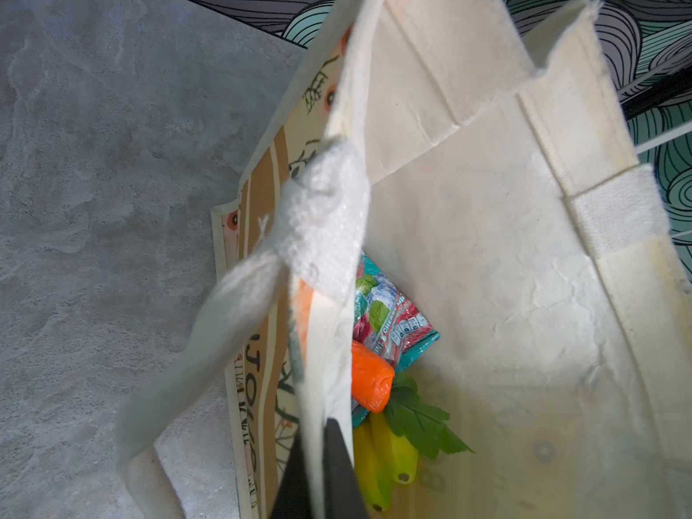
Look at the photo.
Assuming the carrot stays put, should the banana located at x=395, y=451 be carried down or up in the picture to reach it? Up.
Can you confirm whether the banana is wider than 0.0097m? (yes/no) Yes.
